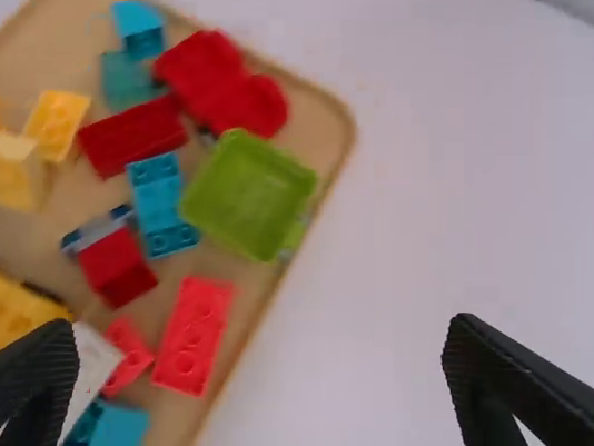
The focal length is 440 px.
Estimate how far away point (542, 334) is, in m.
0.29
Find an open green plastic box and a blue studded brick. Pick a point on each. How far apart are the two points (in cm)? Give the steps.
Open green plastic box: pixel (248, 196), depth: about 27.6 cm
Blue studded brick: pixel (159, 204), depth: about 27.7 cm
Gap across the image: about 5.7 cm
Depth gap = 27.7 - 27.6 = 0.1 cm
Distance = sqrt(gap across the image^2 + depth gap^2) = sqrt(5.7^2 + 0.1^2) = 5.7 cm
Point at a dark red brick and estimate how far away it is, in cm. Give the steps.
Pixel: (130, 135)
Edge pixels: (86, 156), (180, 119)
Apparent size = sqrt((180 - 86)^2 + (156 - 119)^2) = 101 px
Physical size: about 6.6 cm
Depth = focal length * physical size / apparent size = 440 * 6.6 / 101 = 28.8 cm
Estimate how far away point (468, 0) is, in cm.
38.1
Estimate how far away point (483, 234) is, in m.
0.31
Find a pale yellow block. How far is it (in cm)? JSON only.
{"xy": [15, 180], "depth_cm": 27.1}
